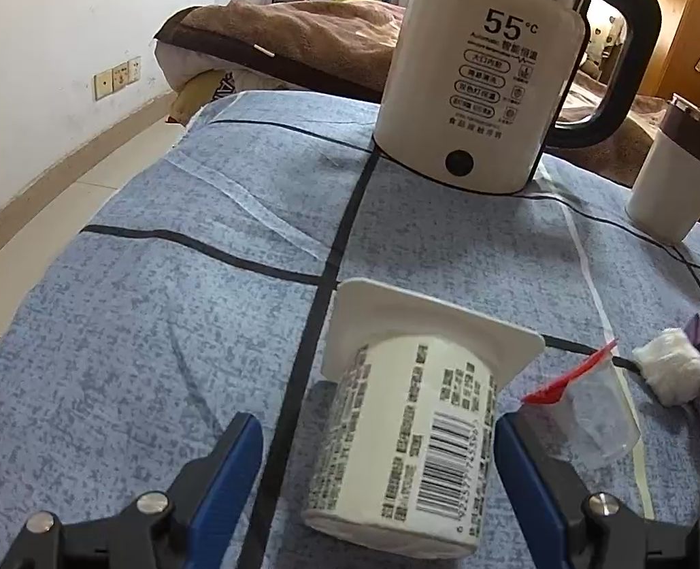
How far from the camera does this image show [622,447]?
147mm

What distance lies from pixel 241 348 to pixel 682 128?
0.388m

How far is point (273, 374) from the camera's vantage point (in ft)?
0.491

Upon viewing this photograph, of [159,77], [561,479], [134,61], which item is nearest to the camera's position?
[561,479]

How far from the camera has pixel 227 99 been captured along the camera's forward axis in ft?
1.247

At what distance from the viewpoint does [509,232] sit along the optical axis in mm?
260

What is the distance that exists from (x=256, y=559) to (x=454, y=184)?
0.883 feet

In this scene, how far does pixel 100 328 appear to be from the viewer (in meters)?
0.147

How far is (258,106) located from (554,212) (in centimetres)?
26.8

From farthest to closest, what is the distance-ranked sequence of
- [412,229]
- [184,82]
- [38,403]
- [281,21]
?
[184,82]
[281,21]
[412,229]
[38,403]

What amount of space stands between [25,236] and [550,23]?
127.3 cm

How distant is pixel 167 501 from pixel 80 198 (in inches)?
52.15

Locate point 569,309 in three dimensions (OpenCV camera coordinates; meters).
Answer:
(0.121, 0.013, 0.210)

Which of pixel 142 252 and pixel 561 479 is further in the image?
pixel 142 252

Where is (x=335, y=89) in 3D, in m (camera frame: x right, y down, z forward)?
(-0.026, -0.315, 0.625)

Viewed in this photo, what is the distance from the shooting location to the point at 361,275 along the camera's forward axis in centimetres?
20.0

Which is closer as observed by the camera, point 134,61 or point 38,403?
point 38,403

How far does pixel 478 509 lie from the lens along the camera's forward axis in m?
0.085

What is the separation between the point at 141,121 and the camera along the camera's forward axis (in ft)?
4.574

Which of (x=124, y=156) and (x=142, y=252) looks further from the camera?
(x=124, y=156)

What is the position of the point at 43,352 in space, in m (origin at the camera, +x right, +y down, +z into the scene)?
(-0.124, 0.025, 0.134)

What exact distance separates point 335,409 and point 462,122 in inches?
9.16

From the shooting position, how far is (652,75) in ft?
5.277
